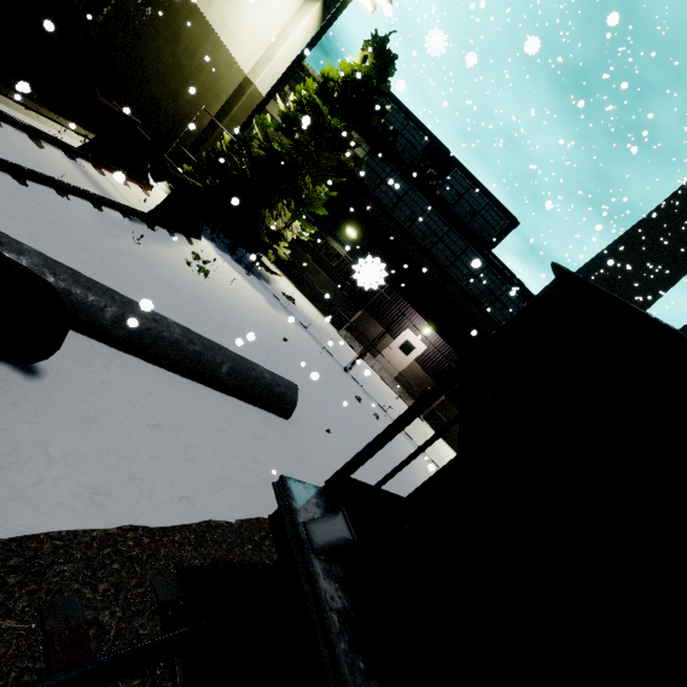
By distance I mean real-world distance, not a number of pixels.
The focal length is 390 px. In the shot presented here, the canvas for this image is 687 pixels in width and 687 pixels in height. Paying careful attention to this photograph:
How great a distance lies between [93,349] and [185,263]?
557 cm

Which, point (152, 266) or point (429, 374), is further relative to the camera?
point (429, 374)

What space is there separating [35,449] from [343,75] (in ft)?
45.5

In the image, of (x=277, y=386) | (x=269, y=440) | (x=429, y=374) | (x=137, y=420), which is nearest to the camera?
(x=137, y=420)

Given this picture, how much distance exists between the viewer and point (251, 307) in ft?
38.8

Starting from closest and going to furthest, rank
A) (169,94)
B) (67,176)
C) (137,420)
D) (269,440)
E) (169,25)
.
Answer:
(137,420), (269,440), (67,176), (169,25), (169,94)

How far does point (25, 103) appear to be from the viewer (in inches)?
393

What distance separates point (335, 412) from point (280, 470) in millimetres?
4153

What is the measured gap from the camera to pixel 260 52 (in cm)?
1510

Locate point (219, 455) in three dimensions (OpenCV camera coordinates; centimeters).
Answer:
(-179, 162, 551)

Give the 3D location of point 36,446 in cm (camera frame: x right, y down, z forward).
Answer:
(-291, 98, 363)

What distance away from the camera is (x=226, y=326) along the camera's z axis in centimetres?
924

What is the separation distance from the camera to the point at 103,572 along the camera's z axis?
10.4ft

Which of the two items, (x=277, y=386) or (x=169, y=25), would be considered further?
(x=169, y=25)

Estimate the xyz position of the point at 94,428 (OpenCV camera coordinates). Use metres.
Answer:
(-2.78, 0.95, 4.28)

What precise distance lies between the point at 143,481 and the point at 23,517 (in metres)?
1.20

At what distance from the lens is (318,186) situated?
16074 mm

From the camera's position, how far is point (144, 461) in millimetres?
4441

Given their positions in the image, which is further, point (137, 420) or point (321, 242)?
point (321, 242)

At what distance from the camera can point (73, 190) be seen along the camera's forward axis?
7.86m

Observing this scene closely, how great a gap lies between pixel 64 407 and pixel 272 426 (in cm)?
366

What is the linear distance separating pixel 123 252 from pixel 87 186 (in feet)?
7.44

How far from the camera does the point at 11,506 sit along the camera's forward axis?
10.2 feet
